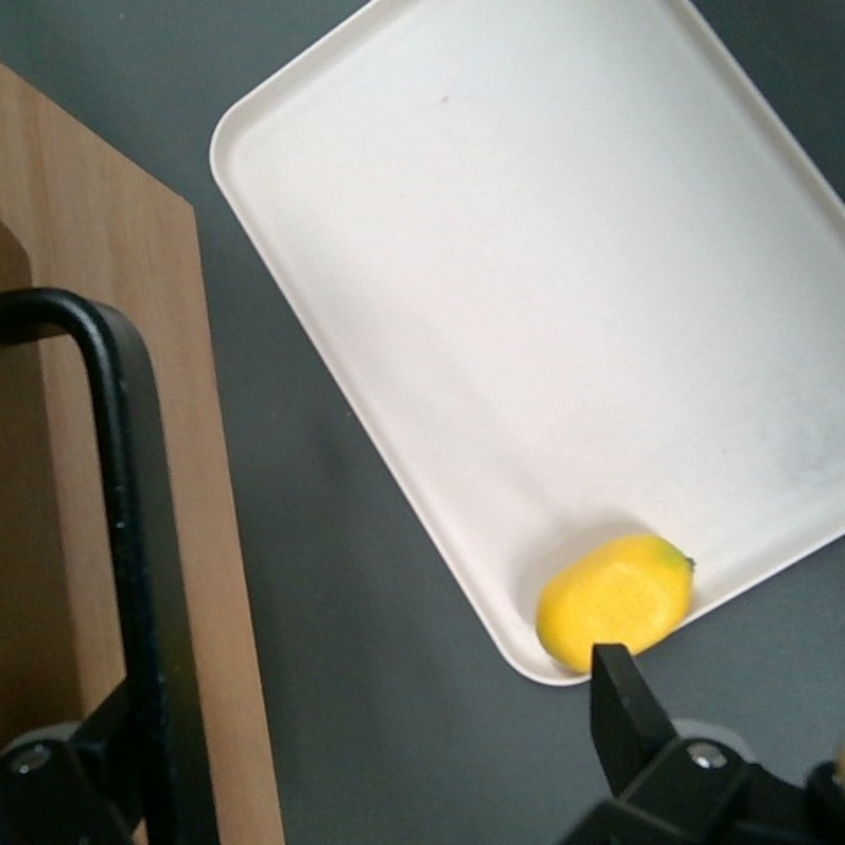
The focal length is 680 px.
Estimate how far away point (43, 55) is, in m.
0.44
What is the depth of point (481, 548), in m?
0.38
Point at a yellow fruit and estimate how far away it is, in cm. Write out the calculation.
Position in the image: (624, 594)
Endpoints: (544, 646), (686, 558)
Apparent size = √((686 - 544)² + (646 - 558)²) = 167 px
Actual size ≈ 8.1 cm
Distance = focal length · actual size / apparent size = 680 · 8.1 / 167 = 33.0 cm
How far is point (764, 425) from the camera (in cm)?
35.0
